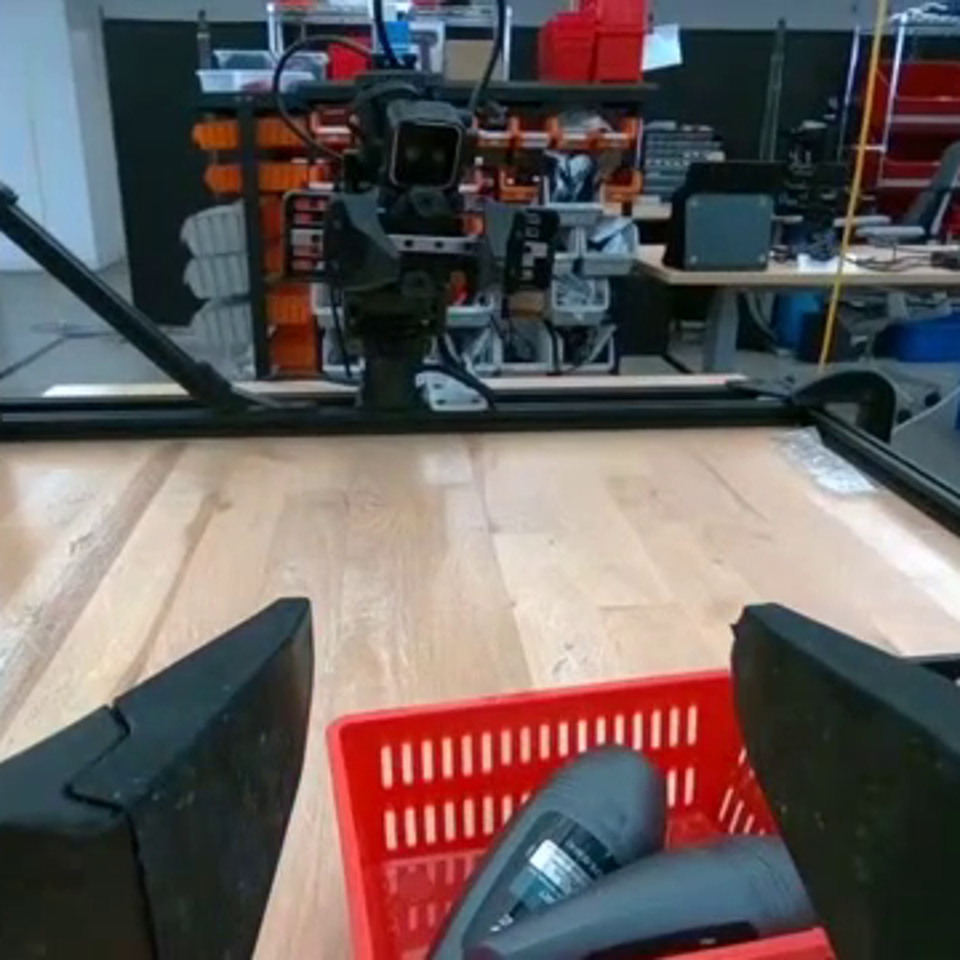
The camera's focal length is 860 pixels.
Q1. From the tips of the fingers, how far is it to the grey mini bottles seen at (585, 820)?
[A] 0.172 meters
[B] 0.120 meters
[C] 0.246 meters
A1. [A] 0.172 meters

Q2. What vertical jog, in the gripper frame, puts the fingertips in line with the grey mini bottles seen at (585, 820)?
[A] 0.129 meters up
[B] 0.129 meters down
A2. [B] 0.129 meters down

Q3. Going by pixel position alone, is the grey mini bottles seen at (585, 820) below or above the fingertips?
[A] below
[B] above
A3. [A] below

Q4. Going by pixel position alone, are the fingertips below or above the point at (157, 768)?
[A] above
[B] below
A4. [A] above

